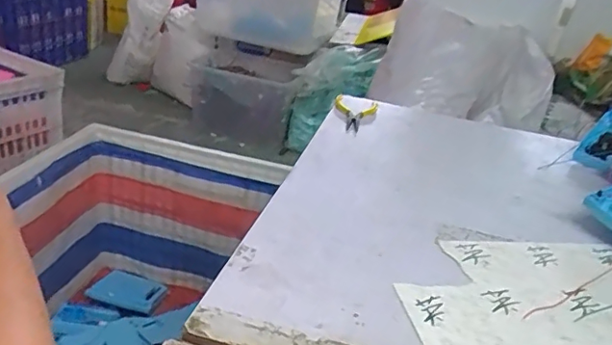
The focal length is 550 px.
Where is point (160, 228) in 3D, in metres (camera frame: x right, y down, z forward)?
(-0.359, 0.139, 1.345)

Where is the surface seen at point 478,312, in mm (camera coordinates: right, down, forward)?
(133, 108, 419)

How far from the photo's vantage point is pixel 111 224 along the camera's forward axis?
54.35 inches

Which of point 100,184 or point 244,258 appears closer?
point 244,258

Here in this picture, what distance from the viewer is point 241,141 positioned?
2366 millimetres

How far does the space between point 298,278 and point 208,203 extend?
2.862ft

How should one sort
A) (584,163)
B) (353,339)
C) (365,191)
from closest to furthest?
(353,339) → (365,191) → (584,163)

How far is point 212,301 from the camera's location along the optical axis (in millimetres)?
389

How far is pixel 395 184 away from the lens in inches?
23.95

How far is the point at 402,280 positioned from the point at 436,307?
0.039 meters

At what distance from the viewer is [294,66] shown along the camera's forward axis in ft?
7.859

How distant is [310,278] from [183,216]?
3.034 ft

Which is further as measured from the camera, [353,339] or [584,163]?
[584,163]

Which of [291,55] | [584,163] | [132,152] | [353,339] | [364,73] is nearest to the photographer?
[353,339]

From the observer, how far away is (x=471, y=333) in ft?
1.291

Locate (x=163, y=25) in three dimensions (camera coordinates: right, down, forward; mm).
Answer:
(-725, -744, 2768)

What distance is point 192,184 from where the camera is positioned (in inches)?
49.77

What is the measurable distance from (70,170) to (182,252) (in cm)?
33.2

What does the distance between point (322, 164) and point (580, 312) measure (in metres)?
0.314

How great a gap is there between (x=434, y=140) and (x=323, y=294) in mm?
388

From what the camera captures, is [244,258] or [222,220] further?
[222,220]

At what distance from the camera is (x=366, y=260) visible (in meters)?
0.464

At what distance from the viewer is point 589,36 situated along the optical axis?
2302mm
